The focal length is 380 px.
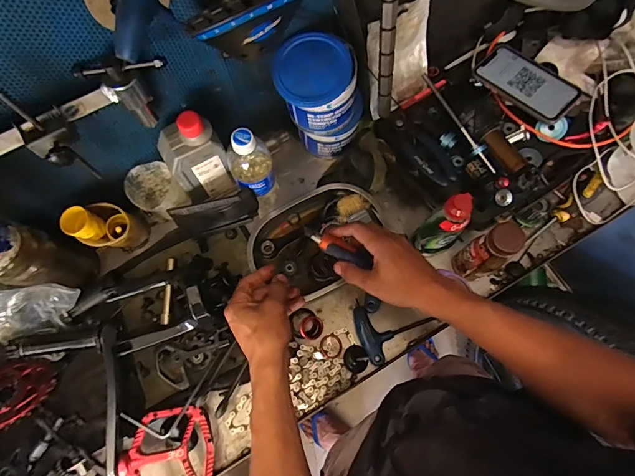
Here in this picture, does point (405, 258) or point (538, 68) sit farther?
point (538, 68)

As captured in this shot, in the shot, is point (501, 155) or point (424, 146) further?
point (424, 146)

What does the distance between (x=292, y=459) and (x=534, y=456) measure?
22.2 centimetres

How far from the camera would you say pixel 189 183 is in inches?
21.50

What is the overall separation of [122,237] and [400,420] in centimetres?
46.0

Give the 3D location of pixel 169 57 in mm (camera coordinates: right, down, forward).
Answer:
(-170, -208, 432)

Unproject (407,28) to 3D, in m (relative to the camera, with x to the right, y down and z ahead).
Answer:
(0.128, -0.296, 0.531)

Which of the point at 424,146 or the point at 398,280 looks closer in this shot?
the point at 398,280

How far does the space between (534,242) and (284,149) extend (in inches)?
17.29

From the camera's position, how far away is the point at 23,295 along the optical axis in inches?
19.83

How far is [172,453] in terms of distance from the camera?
0.494 m

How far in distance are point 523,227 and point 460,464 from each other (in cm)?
41.3

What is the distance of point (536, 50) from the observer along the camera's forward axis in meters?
0.619

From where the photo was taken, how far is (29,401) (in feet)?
1.704

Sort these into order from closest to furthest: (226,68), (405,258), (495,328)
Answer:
(495,328), (405,258), (226,68)

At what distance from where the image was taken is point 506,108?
58.8 centimetres

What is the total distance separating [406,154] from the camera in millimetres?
608

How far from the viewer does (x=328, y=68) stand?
1.578 feet

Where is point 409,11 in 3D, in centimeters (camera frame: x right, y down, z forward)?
(12.4, -30.5, 50.6)

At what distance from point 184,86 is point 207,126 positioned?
0.181 feet

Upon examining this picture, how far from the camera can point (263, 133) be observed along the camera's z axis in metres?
0.642

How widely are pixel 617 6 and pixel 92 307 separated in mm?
888

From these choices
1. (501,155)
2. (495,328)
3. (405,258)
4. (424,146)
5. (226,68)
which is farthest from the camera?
(424,146)
